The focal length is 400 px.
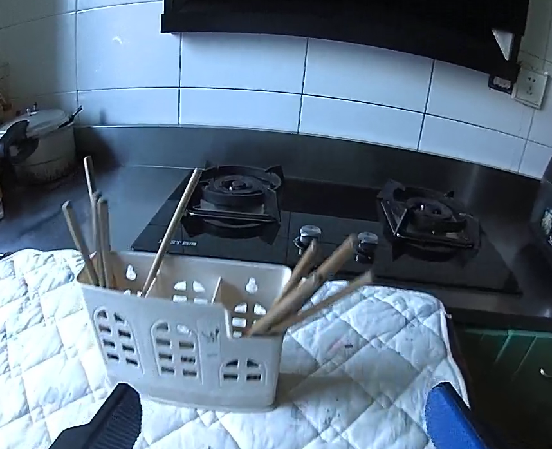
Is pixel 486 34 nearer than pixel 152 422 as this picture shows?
No

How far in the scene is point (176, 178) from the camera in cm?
101.7

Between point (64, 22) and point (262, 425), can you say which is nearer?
point (262, 425)

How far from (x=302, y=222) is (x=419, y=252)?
0.249 meters

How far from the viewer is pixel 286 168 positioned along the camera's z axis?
106.5 centimetres

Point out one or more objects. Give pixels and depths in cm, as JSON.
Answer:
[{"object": "white utensil holder", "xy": [186, 336], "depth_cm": 32.9}, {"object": "black gas hob", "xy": [321, 229], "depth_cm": 80.3}]

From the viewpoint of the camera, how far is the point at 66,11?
3.027 feet

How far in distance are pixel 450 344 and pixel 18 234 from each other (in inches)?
32.71

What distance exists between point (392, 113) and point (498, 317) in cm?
60.5

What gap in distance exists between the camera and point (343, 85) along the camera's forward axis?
3.217 ft

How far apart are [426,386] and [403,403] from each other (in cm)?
4.1

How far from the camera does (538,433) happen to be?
73.4 centimetres

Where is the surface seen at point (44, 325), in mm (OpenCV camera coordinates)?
(-314, 126, 457)

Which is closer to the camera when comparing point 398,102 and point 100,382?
point 100,382

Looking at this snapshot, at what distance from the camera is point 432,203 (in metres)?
0.869

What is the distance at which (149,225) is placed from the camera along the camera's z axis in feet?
2.508

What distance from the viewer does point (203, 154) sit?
1068mm

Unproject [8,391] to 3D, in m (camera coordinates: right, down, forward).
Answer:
(-0.312, 0.180, 0.350)
